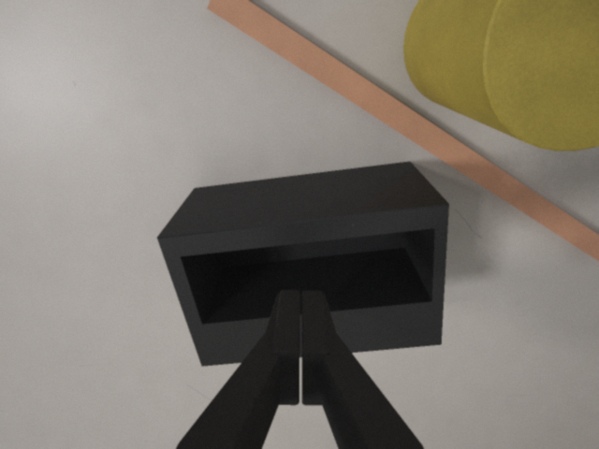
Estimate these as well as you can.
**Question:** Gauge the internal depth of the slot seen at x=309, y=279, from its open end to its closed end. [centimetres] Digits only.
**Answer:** 4.7

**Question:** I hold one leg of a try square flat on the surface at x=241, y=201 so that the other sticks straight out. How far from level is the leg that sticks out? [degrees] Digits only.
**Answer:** 0

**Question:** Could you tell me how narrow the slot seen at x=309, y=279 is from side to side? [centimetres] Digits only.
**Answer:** 3.6

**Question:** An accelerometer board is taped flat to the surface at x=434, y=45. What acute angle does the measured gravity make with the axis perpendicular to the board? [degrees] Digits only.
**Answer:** 90

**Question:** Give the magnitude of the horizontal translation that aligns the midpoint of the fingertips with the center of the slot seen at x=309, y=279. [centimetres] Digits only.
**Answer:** 0.4

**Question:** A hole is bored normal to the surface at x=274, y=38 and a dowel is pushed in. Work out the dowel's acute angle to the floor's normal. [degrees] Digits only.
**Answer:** 0

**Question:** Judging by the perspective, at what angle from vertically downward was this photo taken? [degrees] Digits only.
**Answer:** 26

